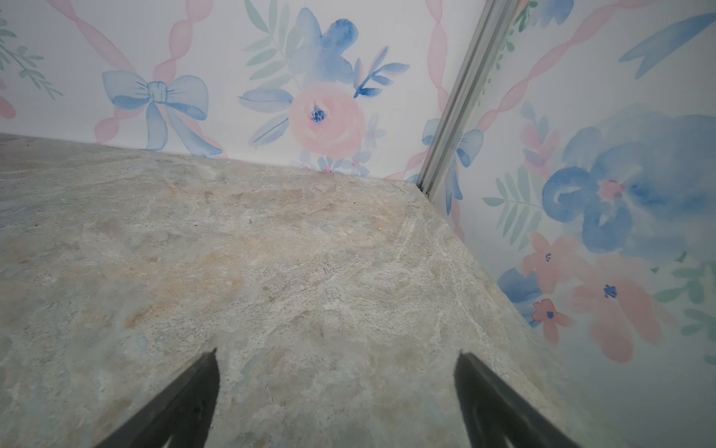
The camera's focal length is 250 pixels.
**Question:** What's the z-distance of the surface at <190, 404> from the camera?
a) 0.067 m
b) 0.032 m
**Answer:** a

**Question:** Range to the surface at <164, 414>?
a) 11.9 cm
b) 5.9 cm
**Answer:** b

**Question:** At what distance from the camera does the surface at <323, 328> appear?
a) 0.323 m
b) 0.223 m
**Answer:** b

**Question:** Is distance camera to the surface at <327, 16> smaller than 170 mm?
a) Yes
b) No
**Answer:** b

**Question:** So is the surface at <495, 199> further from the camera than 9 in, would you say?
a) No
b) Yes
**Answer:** b

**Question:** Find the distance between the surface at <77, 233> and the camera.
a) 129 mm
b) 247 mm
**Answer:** b

